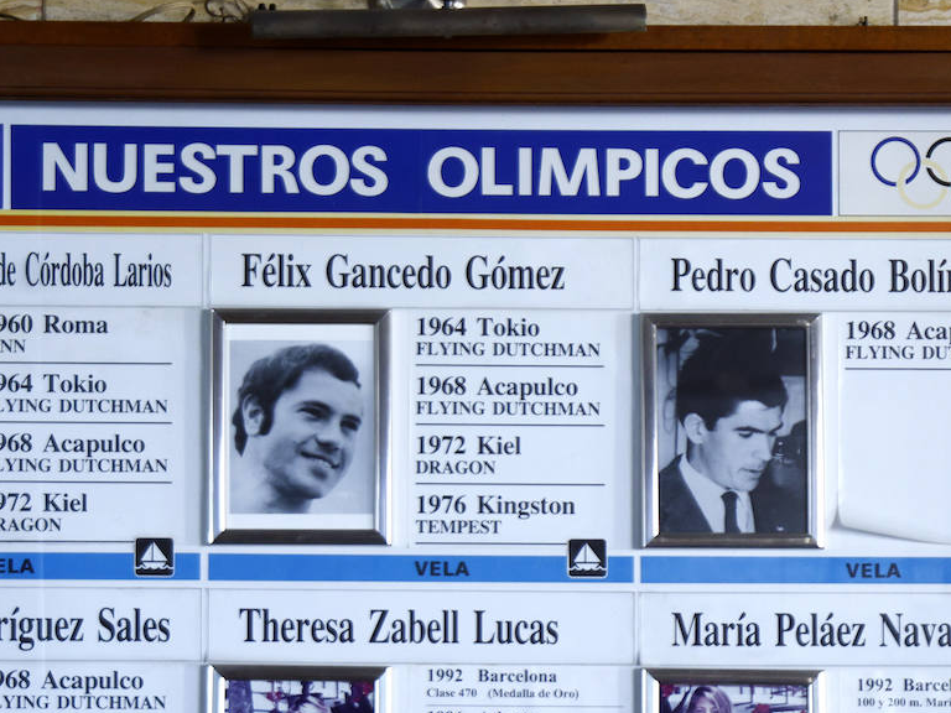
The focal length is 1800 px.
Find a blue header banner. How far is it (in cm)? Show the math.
Pixel: (425, 172)
Edge pixels: (16, 166), (826, 172)
Size in the image = √((826 - 16)² + (172 - 166)²) = 810 px
Actual size ≈ 68.6 cm
Distance from the camera = focal length × actual size / size in the image = 1800 × 68.6 / 810 = 152.4 cm
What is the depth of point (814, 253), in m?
1.522
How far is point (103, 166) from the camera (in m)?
1.517
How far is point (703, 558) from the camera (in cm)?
150.7
